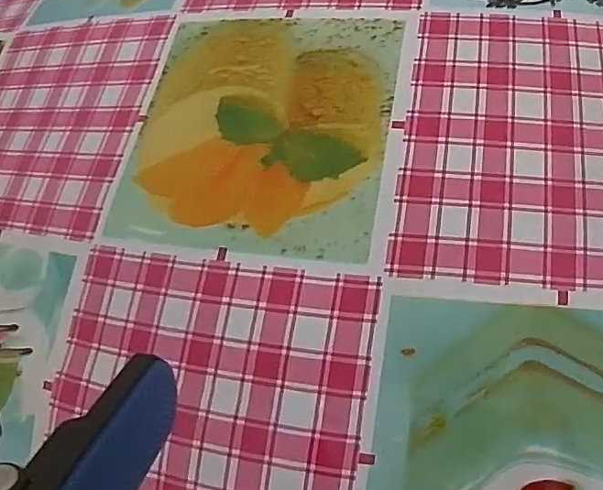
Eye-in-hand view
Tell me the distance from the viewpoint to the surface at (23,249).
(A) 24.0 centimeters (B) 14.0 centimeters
A
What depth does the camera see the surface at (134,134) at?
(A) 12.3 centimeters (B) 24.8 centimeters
B
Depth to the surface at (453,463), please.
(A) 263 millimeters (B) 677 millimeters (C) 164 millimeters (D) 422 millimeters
C
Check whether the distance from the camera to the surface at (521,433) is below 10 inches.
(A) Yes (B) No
A
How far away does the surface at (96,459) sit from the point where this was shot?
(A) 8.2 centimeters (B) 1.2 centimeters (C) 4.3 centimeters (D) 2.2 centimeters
A
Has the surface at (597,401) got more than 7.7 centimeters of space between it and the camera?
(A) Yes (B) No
A
